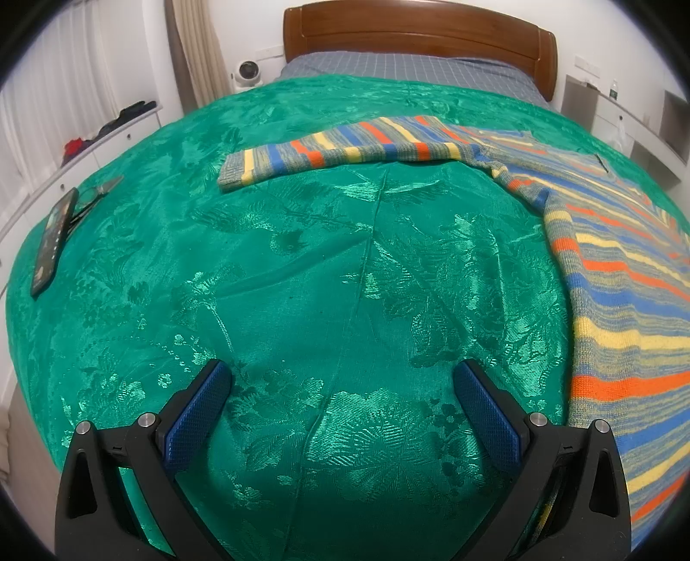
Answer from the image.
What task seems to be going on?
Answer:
Probably folding or tidying clothing.
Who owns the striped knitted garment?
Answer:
Can't tell from the photo.
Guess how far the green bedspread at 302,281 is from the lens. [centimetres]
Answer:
~11.8 cm
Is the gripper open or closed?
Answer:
The gripper is open.
